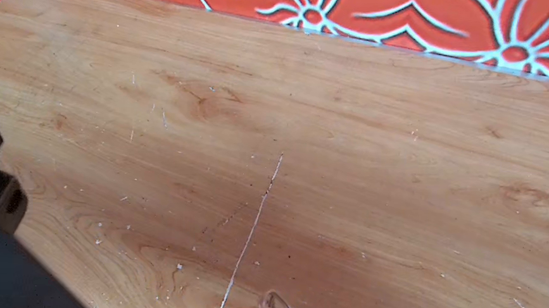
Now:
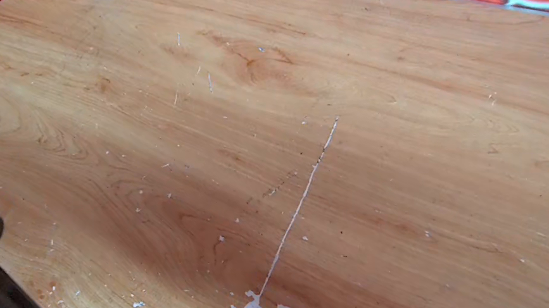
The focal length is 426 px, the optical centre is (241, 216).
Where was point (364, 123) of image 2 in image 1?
[306, 157]
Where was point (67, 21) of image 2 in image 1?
[20, 57]
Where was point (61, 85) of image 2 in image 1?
[16, 121]
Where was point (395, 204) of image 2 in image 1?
[335, 229]
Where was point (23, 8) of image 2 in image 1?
out of view
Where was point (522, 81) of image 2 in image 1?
[438, 119]
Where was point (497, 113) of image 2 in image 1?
[419, 147]
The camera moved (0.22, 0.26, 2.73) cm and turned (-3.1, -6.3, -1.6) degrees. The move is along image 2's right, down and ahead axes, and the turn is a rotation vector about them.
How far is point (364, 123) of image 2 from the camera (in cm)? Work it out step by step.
In image 1: (306, 157)
Lens distortion: small, but non-square pixels can throw off triangulation
Estimated depth ≈ 36.3 cm
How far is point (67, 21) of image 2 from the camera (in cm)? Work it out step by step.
In image 1: (20, 57)
Lens distortion: small, but non-square pixels can throw off triangulation
Estimated depth ≈ 55.2 cm
